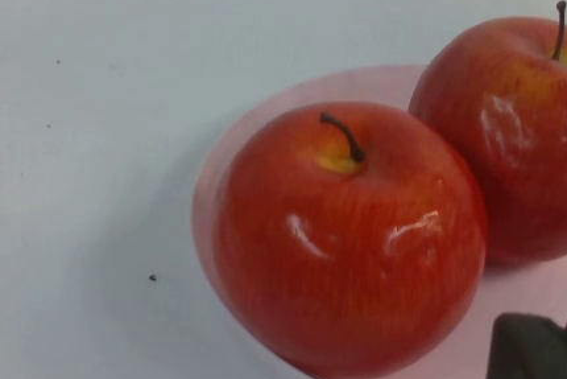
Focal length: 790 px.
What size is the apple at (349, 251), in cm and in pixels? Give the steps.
Physical span ≈ 7.9 cm
Edge pixels: (349, 102), (349, 375)
Apparent span = 375 - 102 = 273 px
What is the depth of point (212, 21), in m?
0.420
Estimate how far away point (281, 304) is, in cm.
21.3
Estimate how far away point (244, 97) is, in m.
0.368
